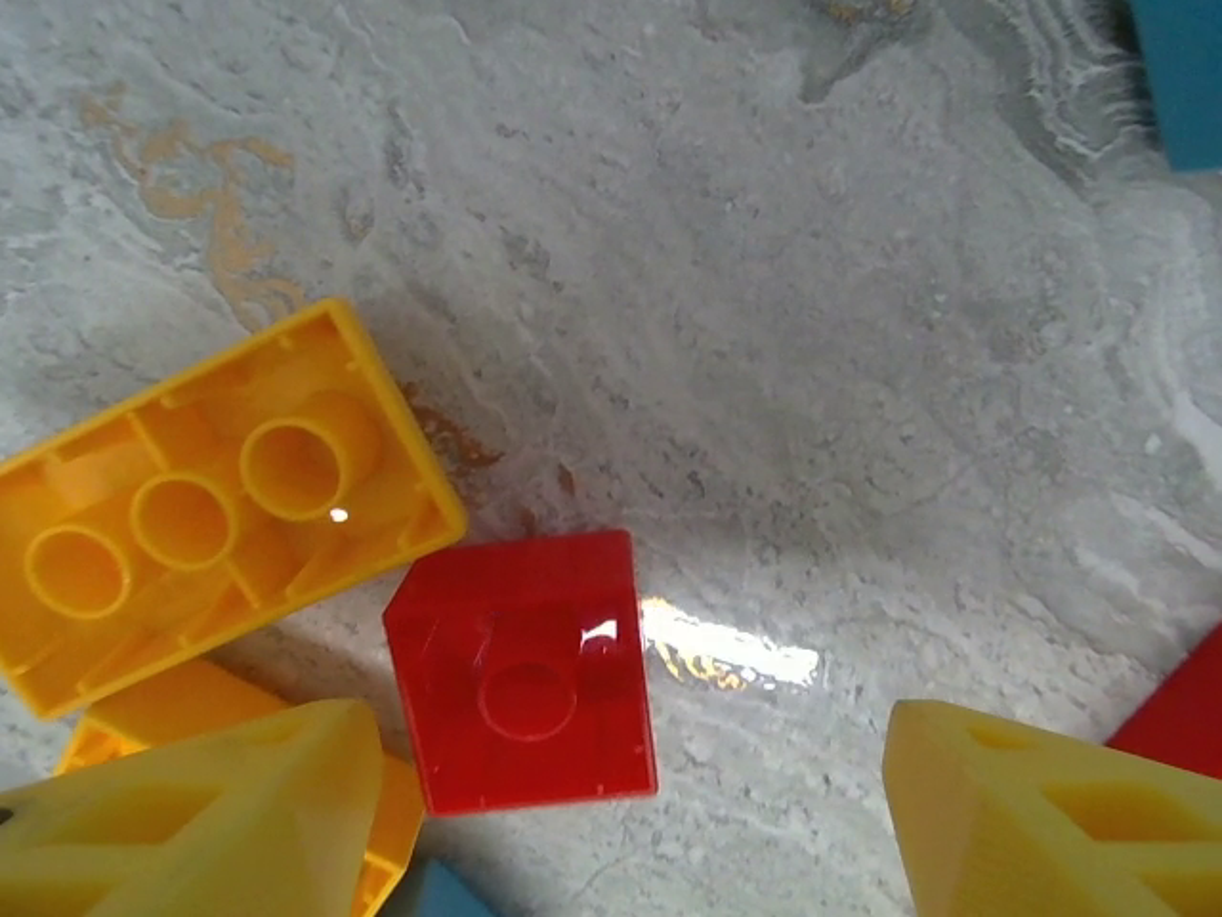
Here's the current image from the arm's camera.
- With image x growing to the right, if the target is the upturned orange brick at column 201, row 505 and the gripper is at the small red brick at column 529, row 669, is the error (target x minus gripper x) negative or positive?
= negative
- To slide the upturned orange brick at column 201, row 505 away from the small red brick at column 529, row 669, which way do I push it, left or right, from the camera's view?
= left
